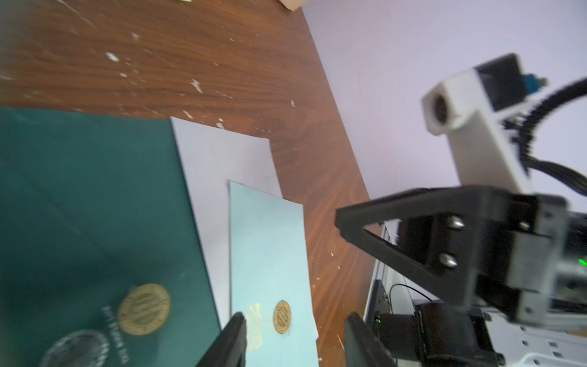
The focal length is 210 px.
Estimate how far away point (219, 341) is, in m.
0.074
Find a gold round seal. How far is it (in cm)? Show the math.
Position in the image: (143, 310)
Edges: (129, 293), (160, 327)
Apparent span = √((160 − 129)² + (327 − 293)²) = 46 px
Real span ≈ 2.4 cm
Depth = focal length × real span ÷ apparent span = 210 × 2.4 ÷ 46 = 11.0 cm
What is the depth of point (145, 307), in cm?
11.2
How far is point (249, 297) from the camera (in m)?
0.166
